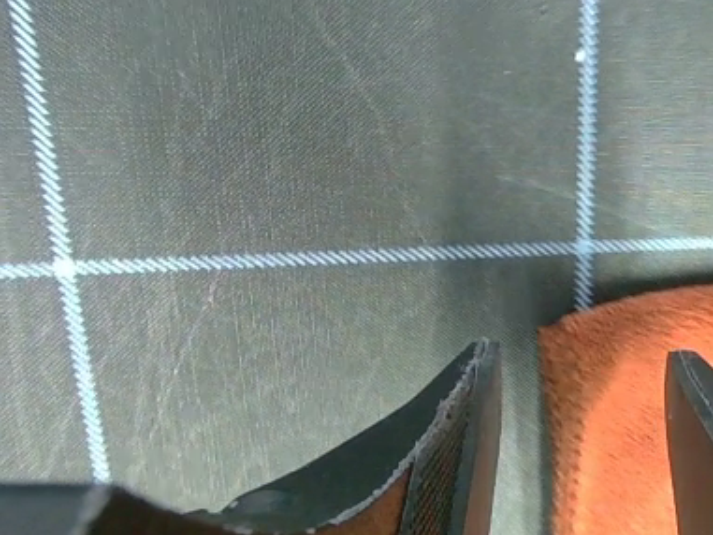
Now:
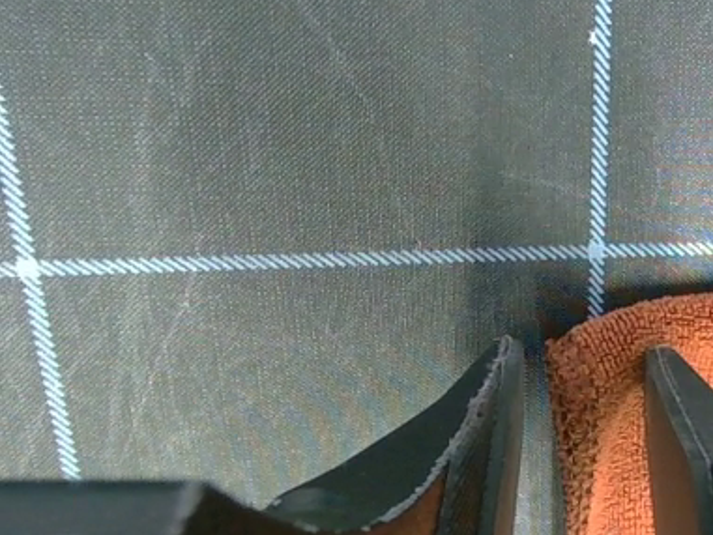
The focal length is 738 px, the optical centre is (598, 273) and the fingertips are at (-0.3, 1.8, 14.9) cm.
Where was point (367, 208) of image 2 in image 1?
[378, 210]
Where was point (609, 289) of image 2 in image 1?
[596, 281]
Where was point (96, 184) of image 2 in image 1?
[129, 189]
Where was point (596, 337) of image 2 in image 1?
[584, 327]
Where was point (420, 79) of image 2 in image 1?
[425, 93]
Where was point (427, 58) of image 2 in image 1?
[432, 75]
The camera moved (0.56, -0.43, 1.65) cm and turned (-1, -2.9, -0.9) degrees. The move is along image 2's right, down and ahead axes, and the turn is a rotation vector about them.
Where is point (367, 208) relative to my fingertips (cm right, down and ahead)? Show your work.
Same point in image 1: (378, 210)
Lens distortion: small
Without the rotation = (378, 210) rotated by (1, 2.9, 0.9) degrees = (419, 195)
Shift in x = 419 - 367 = 52 px
Pixels from centre = 419 - 598 = -179 px
Depth = (focal length × move right - pixels from centre × move ahead) / shift = (738 × 0.56 - (-179) × 1.65) / 52 = (413.28 - (-295.35)) / 52 = 708.63 / 52 = 13.6 cm
Right of the camera = (x - centre x) × depth / focal length = (367 - 598) × 13.6 / 738 = -4.3 cm
Down from the camera = (y - centre y) × depth / focal length = (208 - 273) × 13.6 / 738 = -1.2 cm
Offset = (right, down, depth) - fingertips = (-4.3, -1.2, 13.6) - (-0.3, 1.8, 14.9) = (-4.0, -3.0, -1.3) cm
Between the fingers? no
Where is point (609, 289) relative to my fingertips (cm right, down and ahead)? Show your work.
Same point in image 1: (596, 281)
Lens distortion: small
Without the rotation = (596, 281) rotated by (1, 2.9, 0.9) degrees = (633, 268)
Shift in x = 633 - 609 = 24 px
Pixels from centre = 633 - 598 = 35 px
Depth = (focal length × move right - pixels from centre × move ahead) / shift = (738 × 0.56 - 35 × 1.65) / 24 = (413.28 - 57.75) / 24 = 355.53 / 24 = 14.8 cm
Right of the camera = (x - centre x) × depth / focal length = (609 - 598) × 14.8 / 738 = 0.2 cm
Down from the camera = (y - centre y) × depth / focal length = (289 - 273) × 14.8 / 738 = 0.3 cm
Offset = (right, down, depth) - fingertips = (0.2, 0.3, 14.8) - (-0.3, 1.8, 14.9) = (0.5, -1.5, -0.1) cm
Between the fingers? maybe
